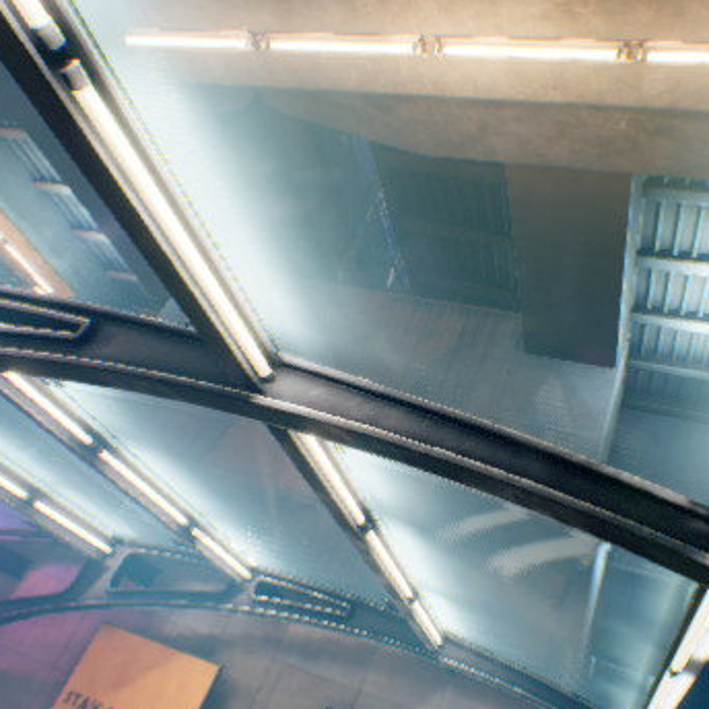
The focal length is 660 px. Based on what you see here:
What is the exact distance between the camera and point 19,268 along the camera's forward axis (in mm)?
22472

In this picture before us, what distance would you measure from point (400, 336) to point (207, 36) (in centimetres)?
821

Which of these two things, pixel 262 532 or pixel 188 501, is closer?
pixel 262 532

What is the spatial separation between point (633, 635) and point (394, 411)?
88.4 feet

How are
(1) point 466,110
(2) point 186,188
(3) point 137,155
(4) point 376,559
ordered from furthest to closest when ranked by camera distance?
(2) point 186,188, (1) point 466,110, (4) point 376,559, (3) point 137,155

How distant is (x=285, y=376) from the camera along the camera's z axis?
466cm

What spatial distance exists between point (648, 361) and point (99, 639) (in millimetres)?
13161

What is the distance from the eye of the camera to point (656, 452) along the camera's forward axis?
1627 cm

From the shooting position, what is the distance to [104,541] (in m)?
12.6

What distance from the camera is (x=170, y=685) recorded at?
1166cm

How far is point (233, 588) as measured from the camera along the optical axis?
11.7 m

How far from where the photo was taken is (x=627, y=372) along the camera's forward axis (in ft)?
53.8

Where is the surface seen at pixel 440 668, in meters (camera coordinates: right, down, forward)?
(1.54, 5.58, 11.26)

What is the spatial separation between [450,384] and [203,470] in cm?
592

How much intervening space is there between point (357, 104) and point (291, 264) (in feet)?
26.7

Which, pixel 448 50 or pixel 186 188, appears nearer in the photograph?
pixel 448 50

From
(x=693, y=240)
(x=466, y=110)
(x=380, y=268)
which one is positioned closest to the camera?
(x=466, y=110)

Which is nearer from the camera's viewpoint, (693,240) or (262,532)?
(693,240)

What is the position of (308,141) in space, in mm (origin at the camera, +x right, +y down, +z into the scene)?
(-961, -4912, 15989)

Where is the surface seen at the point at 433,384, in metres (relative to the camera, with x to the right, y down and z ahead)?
(1.90, 0.72, 15.10)

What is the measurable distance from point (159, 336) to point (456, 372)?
10.6 m

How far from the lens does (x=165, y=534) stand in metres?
14.6

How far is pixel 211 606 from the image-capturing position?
38.1ft
